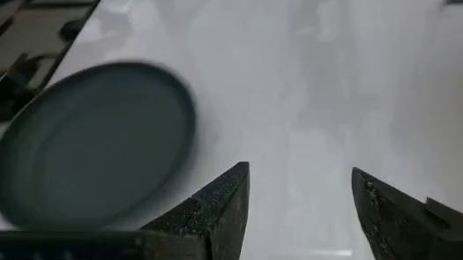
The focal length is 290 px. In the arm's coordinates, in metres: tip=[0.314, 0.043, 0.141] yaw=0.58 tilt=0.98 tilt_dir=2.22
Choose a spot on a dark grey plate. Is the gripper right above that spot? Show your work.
Dark grey plate: at (94, 144)
Where the gripper would land: (301, 251)
Error right in the image ~ -0.205 m
Error up in the image ~ 0.101 m
Image right, in the arm's axes = (cos(yaw), sin(yaw)) = (cos(0.58), sin(0.58)) = (0.836, 0.548)
Image up, in the arm's axes = (-sin(yaw), cos(yaw)) = (-0.548, 0.836)
Move = error right * image right + error up * image up = -0.205 * (0.836, 0.548) + 0.101 * (-0.548, 0.836) = (-0.227, -0.028) m
Goal = tip + move = (0.314, 0.043) + (-0.227, -0.028) = (0.087, 0.015) m
Length of the move = sqrt((-0.227)**2 + (-0.028)**2) = 0.229 m
Lined up (within 0.02 m)? 0.229 >= 0.02, so no
